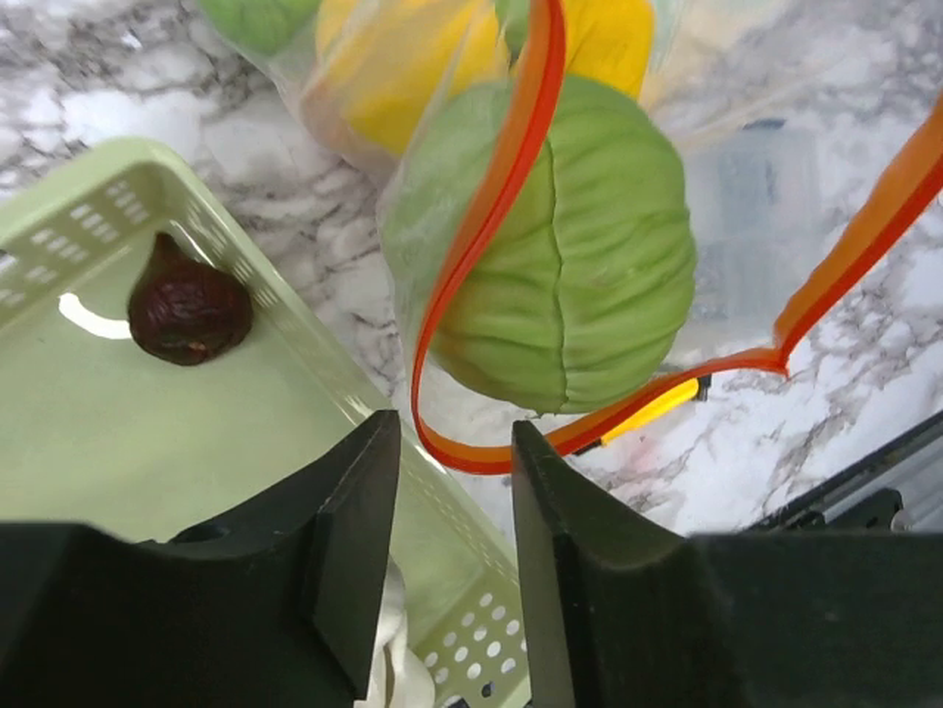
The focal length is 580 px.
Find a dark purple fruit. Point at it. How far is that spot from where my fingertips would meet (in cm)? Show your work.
Where the fingertips would meet: at (450, 434), depth ≈ 14.9 cm
Dark purple fruit: at (187, 309), depth ≈ 23.9 cm
Ahead = object depth - fingertip depth = 23.9 - 14.9 = 9.0 cm
Right of the fingertips ≈ -11.3 cm
Down from the fingertips ≈ -4.0 cm
Straight-line distance = sqrt(ahead^2 + right^2 + down^2) = sqrt(9.0^2 + (-11.3)^2 + (-4.0)^2) = 15.0 cm
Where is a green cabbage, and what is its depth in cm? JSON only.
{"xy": [570, 309], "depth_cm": 13.6}
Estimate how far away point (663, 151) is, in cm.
14.1
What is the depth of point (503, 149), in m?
0.12
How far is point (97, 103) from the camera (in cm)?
26.5
